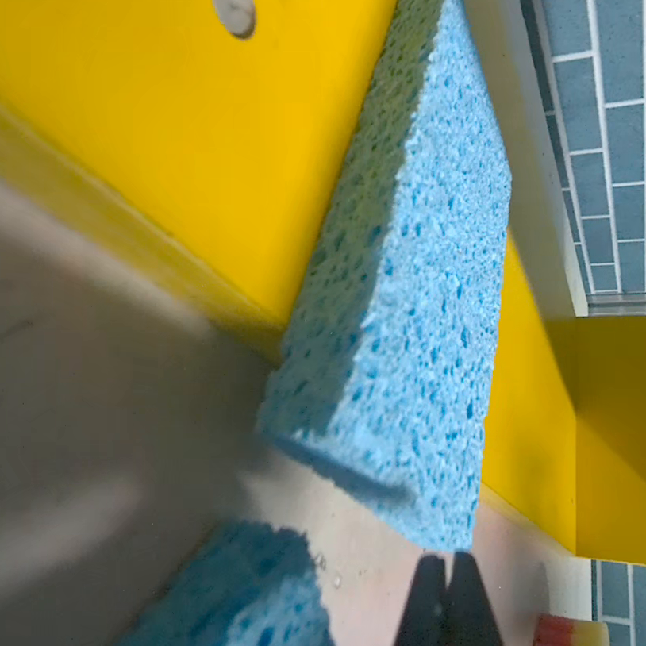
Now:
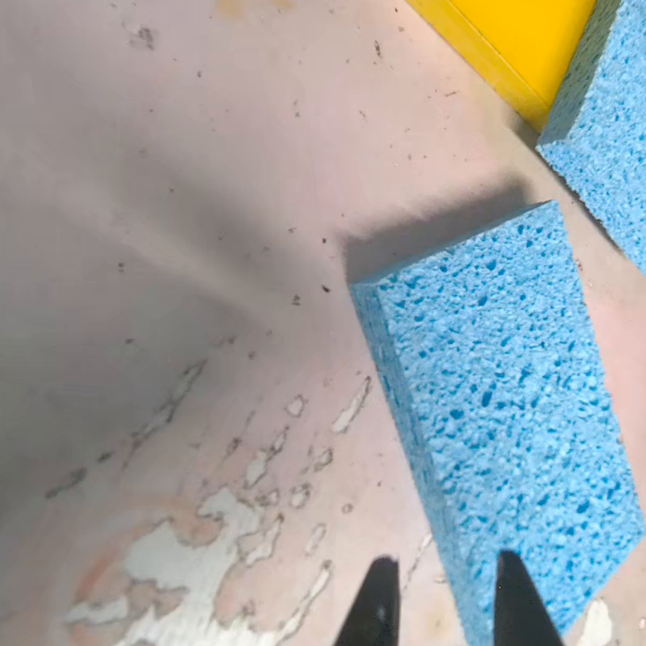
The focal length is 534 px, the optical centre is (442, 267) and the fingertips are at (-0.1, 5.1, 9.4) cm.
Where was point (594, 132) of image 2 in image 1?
[375, 396]
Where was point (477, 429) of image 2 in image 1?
out of view
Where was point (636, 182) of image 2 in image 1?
[428, 442]
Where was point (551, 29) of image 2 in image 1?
[293, 163]
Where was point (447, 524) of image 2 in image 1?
out of view
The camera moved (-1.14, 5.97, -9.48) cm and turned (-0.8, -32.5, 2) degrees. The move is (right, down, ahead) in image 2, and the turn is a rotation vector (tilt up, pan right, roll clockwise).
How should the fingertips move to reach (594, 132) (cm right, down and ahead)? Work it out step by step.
Match in image 1: (375, 396)
Lens distortion: small
Without the rotation = (375, 396) rotated by (0.8, 32.5, -2) degrees = (700, 397)
Disparity in y = 397 − 132 = 265 px
Pixels from centre = 397 − 267 = 130 px
Depth = (focal length × move down − pixels from centre × move ahead) ÷ disparity = (534 × 5.97 − 130 × (-9.48)) ÷ 265 = (3187.98 − (-1232.4)) ÷ 265 = 4420.38 ÷ 265 = 16.7 cm
Right of the camera ≈ 4.7 cm
Down from the camera ≈ -4.0 cm
From the fingertips = (right, down, depth) − fingertips = (4.7, -4.0, 16.7) − (-0.1, 5.1, 9.4) = (4.8, -9.1, 7.3) cm
Between the fingers? no
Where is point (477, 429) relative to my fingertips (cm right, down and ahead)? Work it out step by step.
Match in image 1: out of view, so can't triangulate
Depth ≈ 13.8 cm
Right of the camera ≈ 0.9 cm
Down from the camera ≈ 3.9 cm
From the fingertips = (right, down, depth) − fingertips = (0.9, 3.9, 13.8) − (-0.1, 5.1, 9.4) = (1.0, -1.2, 4.4) cm
Between the fingers? no
